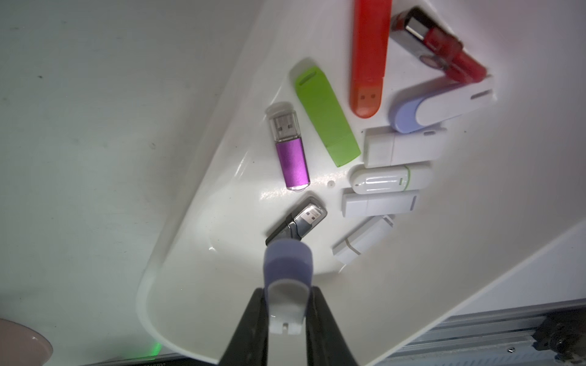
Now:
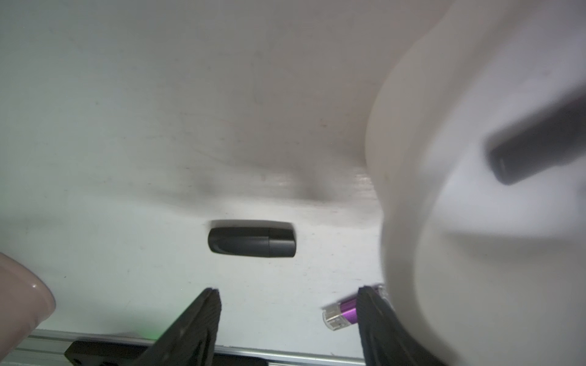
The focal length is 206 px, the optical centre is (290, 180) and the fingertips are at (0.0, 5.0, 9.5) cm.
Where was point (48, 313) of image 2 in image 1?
[47, 356]
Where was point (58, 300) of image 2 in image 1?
[53, 345]
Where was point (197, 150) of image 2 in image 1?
[122, 232]
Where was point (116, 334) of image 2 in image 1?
[106, 361]
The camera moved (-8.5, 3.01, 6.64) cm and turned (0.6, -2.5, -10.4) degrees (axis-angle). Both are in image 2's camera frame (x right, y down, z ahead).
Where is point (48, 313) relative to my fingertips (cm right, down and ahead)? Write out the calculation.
Same point in image 1: (47, 356)
Lens distortion: small
Corrected for the turn = (47, 356) rotated by (-0.6, 2.5, 10.4) degrees = (40, 306)
Parallax in x = 40 - 48 = -8 px, too small to triangulate
Estimated depth ~ 17.2 cm
Right of the camera ~ -20.4 cm
Down from the camera ~ 10.4 cm
Offset = (right, down, depth) - fingertips = (-20.4, 10.4, 17.2) - (0.0, 5.0, 9.5) = (-20.4, 5.4, 7.7) cm
Between the fingers? no
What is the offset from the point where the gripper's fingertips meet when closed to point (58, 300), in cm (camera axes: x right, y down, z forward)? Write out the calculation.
Same point in image 1: (53, 345)
Lens distortion: small, but non-square pixels can throw off triangulation
Estimated depth ~ 17.3 cm
Right of the camera ~ -19.7 cm
Down from the camera ~ 9.5 cm
Offset = (right, down, depth) - fingertips = (-19.7, 9.5, 17.3) - (0.0, 5.0, 9.5) = (-19.7, 4.5, 7.8) cm
Between the fingers? no
